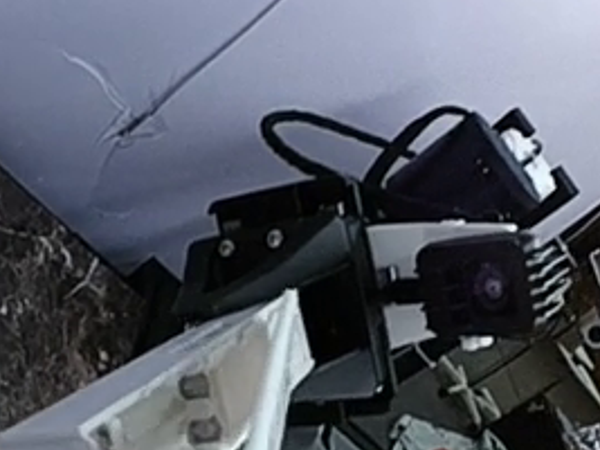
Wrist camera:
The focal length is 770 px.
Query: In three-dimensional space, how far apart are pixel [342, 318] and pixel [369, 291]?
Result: 1.8 cm
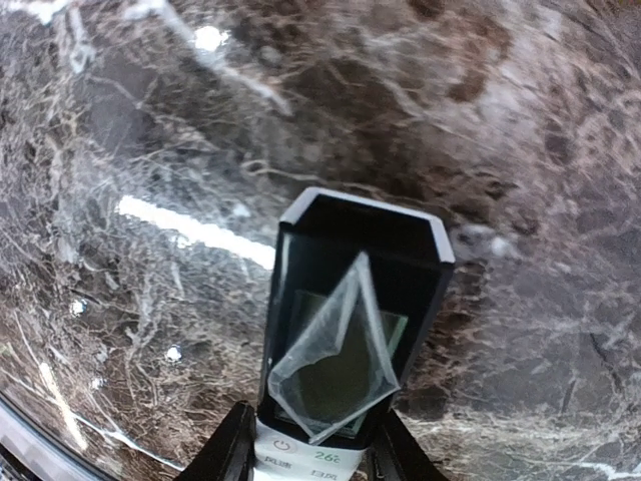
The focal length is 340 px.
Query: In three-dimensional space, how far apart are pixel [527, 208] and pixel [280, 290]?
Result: 5.5 cm
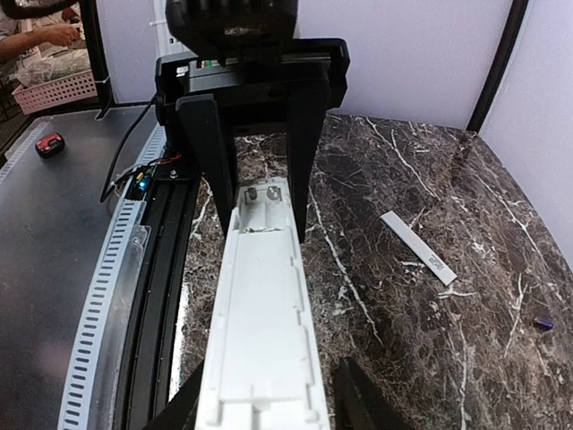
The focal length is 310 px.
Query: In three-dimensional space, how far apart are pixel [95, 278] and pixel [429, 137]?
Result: 73.1 cm
